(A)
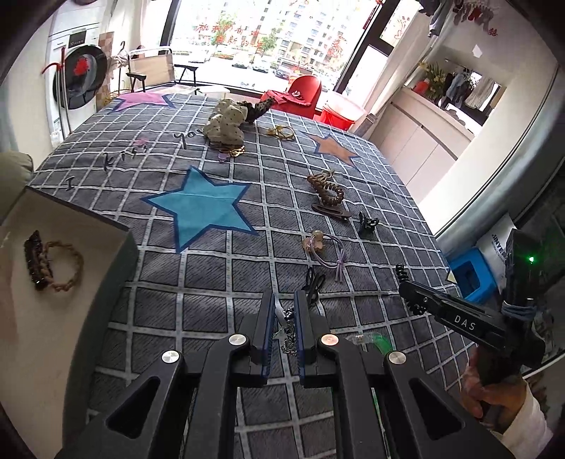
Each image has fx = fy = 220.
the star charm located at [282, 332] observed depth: 18 centimeters
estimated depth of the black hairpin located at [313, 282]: 22 centimeters
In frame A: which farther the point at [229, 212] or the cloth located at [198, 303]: the point at [229, 212]
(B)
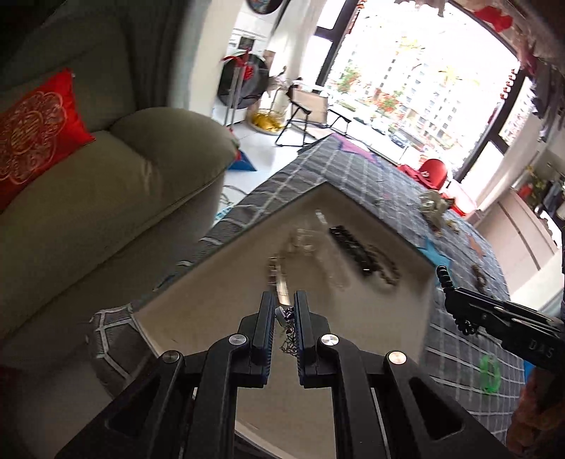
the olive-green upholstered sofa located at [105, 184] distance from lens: 32 centimeters
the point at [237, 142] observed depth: 53 centimeters
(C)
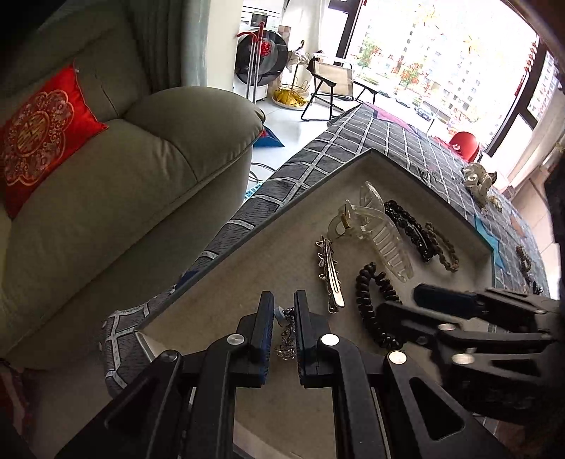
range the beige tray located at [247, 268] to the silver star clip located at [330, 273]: 6 centimeters
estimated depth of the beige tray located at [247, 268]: 14 centimeters
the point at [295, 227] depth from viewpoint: 17 centimeters
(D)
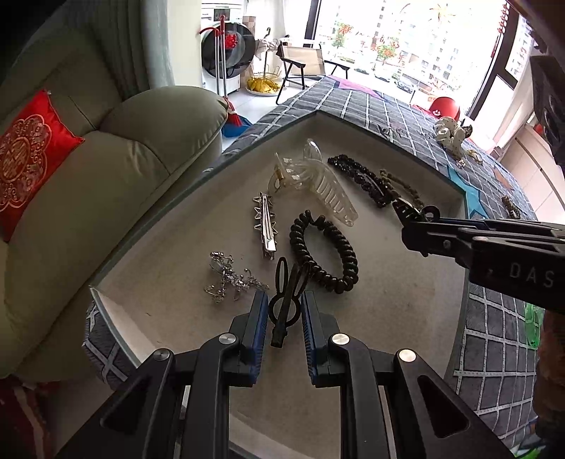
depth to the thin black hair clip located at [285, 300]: 13 centimeters
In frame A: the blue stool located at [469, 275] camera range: 93 centimeters
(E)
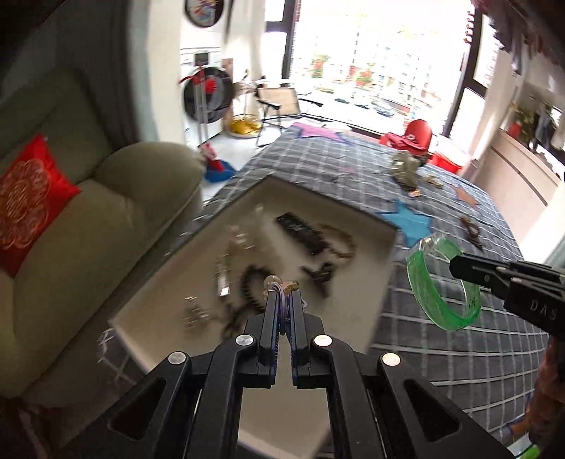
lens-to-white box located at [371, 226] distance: 28 centimeters
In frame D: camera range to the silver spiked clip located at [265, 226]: 16 centimeters
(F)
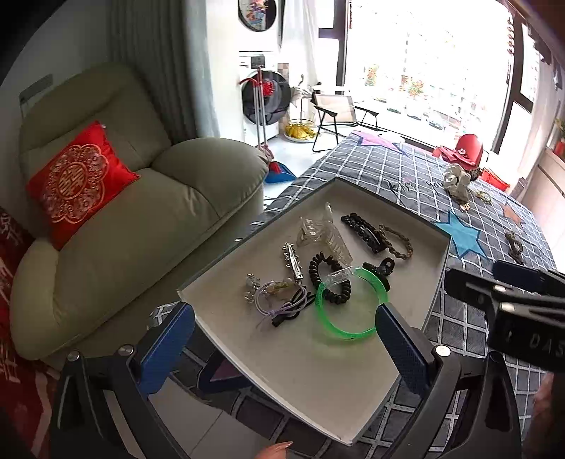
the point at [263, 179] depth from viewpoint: 61 centimeters
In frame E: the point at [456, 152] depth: 145 centimeters
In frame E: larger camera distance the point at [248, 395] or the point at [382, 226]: the point at [382, 226]
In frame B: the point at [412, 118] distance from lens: 166 centimeters
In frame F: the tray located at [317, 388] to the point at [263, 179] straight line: 55 centimeters
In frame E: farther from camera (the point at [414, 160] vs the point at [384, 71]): the point at [384, 71]
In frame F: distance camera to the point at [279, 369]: 17 centimeters
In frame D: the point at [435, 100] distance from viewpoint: 126 centimeters
